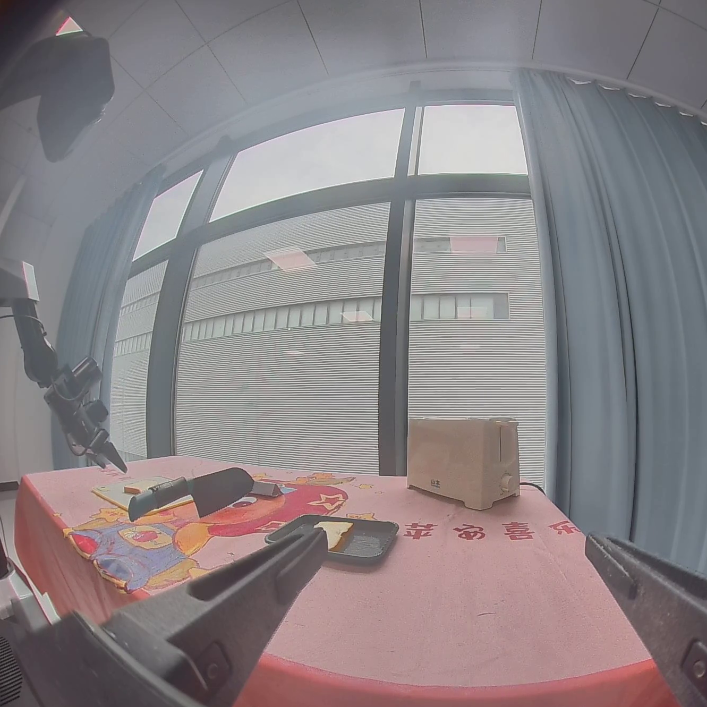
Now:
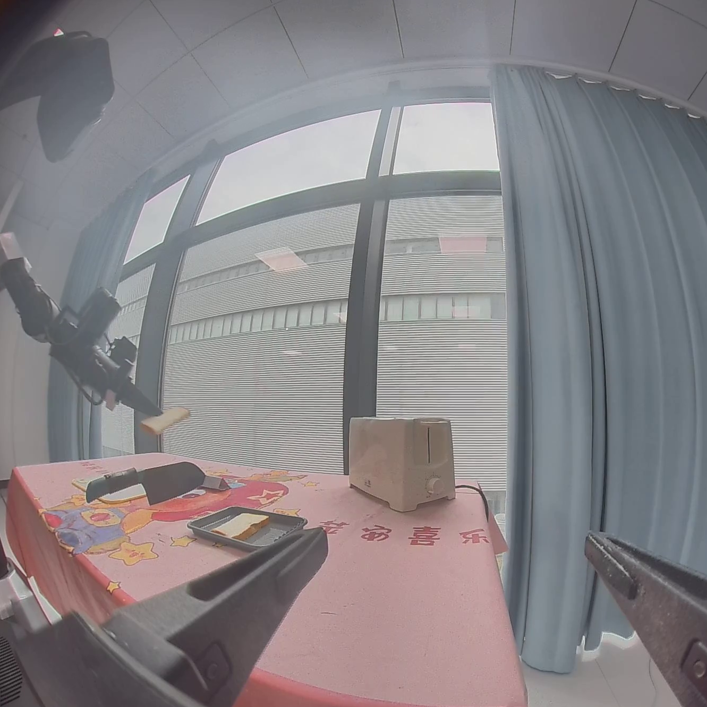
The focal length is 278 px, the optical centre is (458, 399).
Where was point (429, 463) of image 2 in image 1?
[502, 462]
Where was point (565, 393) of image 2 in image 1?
[604, 392]
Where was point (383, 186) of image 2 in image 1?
[410, 186]
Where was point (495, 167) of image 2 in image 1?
[522, 170]
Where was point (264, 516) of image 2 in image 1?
[346, 523]
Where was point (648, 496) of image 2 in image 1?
[674, 489]
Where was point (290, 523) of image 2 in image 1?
[382, 529]
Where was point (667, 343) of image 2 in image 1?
[690, 344]
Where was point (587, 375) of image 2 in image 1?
[623, 375]
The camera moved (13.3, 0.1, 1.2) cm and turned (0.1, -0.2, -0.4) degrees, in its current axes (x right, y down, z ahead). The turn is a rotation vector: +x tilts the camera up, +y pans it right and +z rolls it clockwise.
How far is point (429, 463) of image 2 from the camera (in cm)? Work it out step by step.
Same point in image 1: (502, 462)
Lens distortion: small
With the camera's turn undone = (502, 462) rotated by (-0.1, 0.2, 0.4) degrees = (503, 463)
Shift in x = 503 - 429 = 74 px
Pixels from centre = 503 - 458 = 45 px
Depth = (focal length * move right - pixels from centre * move ahead) / shift = (278 * 13.3 - 45 * 1.2) / 74 = (3697.4 - 54) / 74 = 3643.4 / 74 = 49.2 cm
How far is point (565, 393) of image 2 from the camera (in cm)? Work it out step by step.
Same point in image 1: (604, 392)
Lens distortion: too large to triangulate
Depth by eye ≈ 73.8 cm
